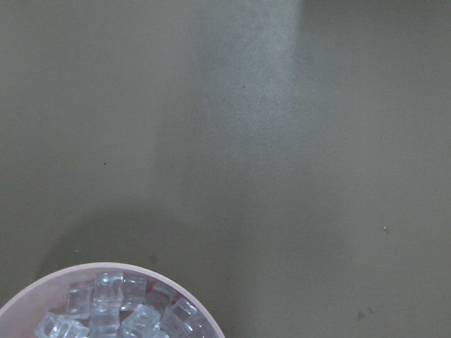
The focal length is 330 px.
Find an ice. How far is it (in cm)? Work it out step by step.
Position in the image: (134, 285)
Edge pixels: (123, 291), (144, 292)
Span in pixels = √((144 − 123)² + (292 − 291)²) = 21 px
Real span ≈ 1.8 cm
Depth = focal length × real span ÷ span in pixels = 330 × 1.8 ÷ 21 = 28.3 cm
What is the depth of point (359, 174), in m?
0.34
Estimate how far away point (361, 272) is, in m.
0.32
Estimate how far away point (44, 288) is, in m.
0.24
